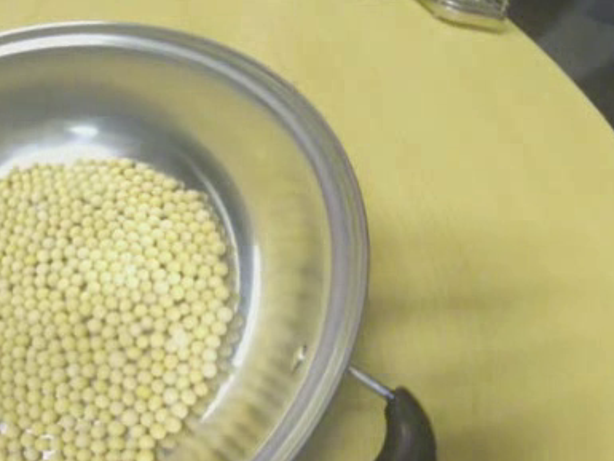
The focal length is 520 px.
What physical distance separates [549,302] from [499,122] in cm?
16.3

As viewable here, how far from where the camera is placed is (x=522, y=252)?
281 millimetres

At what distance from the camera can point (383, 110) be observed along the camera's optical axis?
0.339 metres

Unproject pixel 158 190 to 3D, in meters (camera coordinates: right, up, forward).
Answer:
(-0.074, 0.025, 0.257)

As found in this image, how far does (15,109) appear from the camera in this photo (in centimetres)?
24.1

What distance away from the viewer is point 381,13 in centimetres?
44.3

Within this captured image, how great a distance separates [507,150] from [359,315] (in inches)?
9.33

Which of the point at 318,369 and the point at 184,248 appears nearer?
the point at 318,369

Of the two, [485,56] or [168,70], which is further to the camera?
[485,56]

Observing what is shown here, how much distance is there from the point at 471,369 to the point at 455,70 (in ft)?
0.916

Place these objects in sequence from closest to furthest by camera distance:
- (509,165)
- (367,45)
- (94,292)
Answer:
(94,292) → (509,165) → (367,45)

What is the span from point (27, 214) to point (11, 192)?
0.022 m

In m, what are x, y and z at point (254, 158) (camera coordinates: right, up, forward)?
(-0.022, 0.037, 0.232)

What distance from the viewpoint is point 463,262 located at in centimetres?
26.8

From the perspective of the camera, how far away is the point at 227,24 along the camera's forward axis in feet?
1.294

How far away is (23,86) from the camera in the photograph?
235 mm

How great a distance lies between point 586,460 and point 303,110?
0.226 m

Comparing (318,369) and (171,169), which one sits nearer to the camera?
(318,369)

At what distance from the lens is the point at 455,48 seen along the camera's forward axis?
0.420 m

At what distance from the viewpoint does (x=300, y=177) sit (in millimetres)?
208

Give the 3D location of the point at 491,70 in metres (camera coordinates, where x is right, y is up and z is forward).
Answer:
(0.165, 0.164, 0.407)

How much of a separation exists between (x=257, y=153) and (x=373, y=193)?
0.277 ft

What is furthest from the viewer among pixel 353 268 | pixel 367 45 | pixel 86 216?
pixel 367 45
